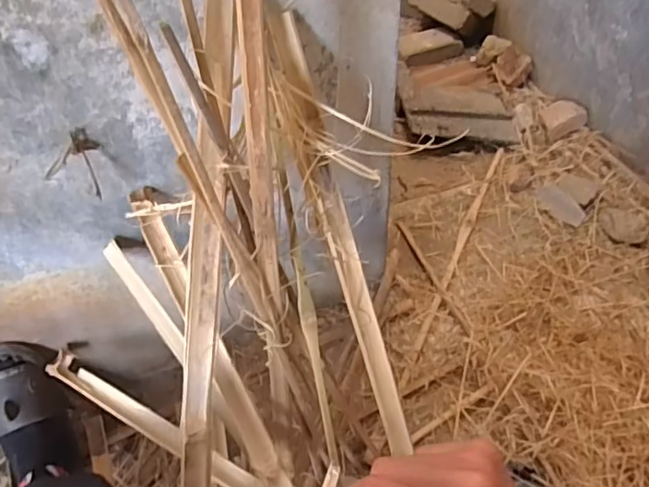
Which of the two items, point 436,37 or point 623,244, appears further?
point 436,37

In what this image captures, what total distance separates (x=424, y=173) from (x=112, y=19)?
39.69 inches

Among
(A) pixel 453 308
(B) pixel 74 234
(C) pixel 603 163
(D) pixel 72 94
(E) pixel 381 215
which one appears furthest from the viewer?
(C) pixel 603 163

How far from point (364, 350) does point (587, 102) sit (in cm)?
100.1

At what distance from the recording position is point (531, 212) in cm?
127.5

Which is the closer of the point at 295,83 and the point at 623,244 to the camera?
the point at 295,83

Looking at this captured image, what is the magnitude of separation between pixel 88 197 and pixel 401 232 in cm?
70.8

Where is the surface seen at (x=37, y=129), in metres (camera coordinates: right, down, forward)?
(-0.340, -0.135, 0.659)

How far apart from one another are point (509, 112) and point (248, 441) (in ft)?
3.729

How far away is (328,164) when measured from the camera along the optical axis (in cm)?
70.1

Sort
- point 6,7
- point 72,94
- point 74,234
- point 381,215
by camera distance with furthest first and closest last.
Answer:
point 381,215 → point 74,234 → point 72,94 → point 6,7

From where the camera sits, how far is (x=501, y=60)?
61.54 inches

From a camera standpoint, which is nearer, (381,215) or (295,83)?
(295,83)

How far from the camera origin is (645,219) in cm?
123.7

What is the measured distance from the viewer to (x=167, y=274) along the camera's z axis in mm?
768

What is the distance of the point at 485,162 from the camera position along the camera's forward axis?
1.395 metres

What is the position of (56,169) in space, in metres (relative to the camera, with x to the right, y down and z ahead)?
(-0.337, -0.093, 0.702)

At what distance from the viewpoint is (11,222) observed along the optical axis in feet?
2.425

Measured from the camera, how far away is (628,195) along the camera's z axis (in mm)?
1275

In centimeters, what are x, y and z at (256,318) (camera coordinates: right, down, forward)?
(-8.1, 9.0, 67.3)

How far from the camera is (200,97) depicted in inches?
22.47

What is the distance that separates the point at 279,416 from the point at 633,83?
1071 mm

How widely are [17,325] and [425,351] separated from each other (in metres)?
0.709
